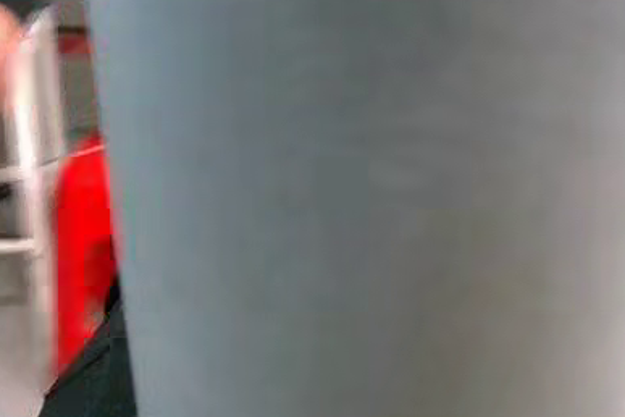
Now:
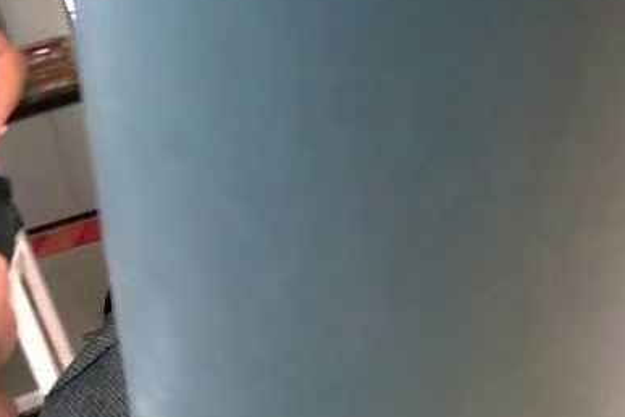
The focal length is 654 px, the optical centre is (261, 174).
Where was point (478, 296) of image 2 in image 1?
out of view
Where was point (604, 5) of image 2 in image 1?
out of view
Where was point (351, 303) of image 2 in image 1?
out of view
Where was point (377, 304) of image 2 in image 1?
out of view
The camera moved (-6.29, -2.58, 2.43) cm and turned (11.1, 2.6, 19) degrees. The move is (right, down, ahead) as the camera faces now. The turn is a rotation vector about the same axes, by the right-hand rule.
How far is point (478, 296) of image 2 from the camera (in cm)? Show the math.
Same point in image 1: out of view, so can't triangulate
Depth by eye: about 4.7 cm
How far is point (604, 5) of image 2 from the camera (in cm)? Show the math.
Same point in image 1: out of view, so can't triangulate
Depth by eye: about 3.9 cm
